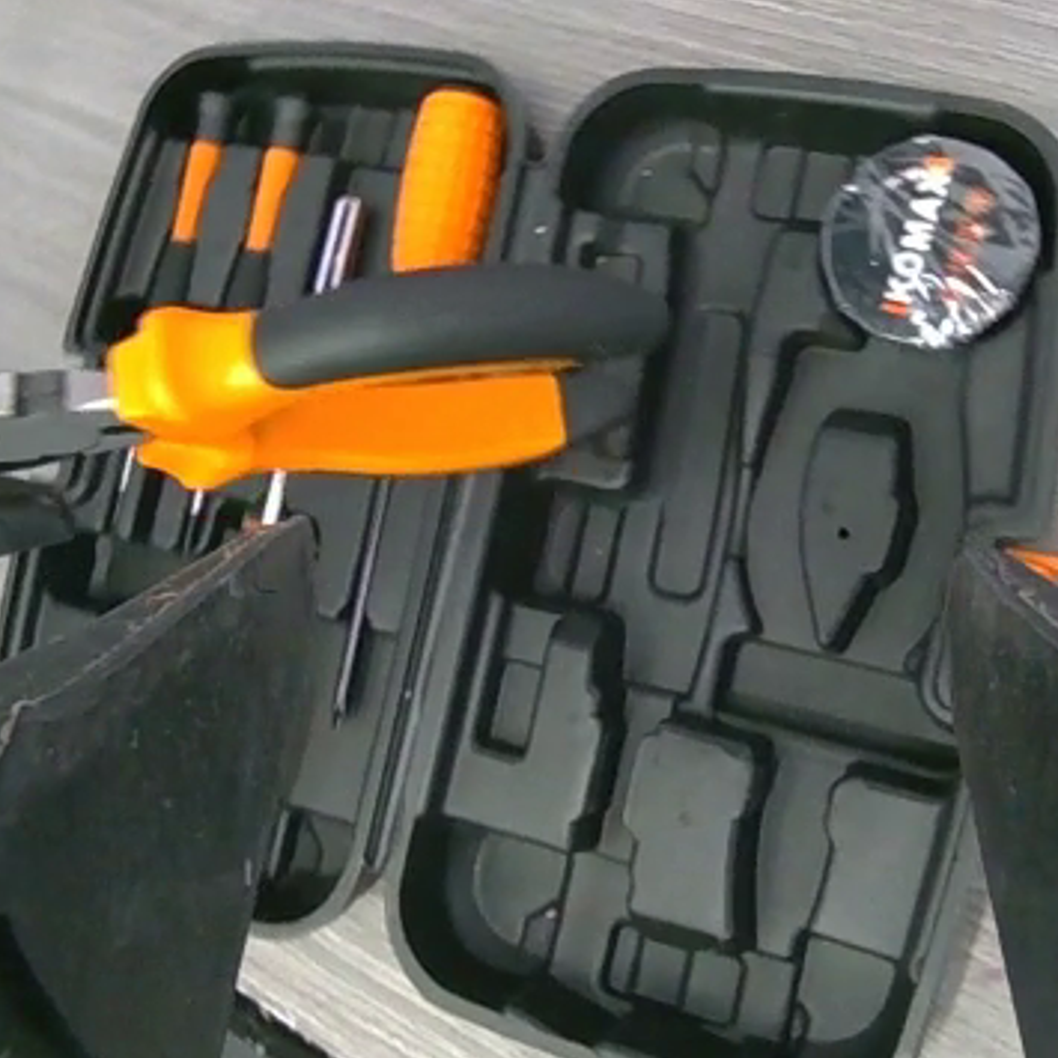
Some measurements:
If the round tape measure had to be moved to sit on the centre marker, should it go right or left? Left.
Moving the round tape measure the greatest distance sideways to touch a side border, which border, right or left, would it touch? Left.
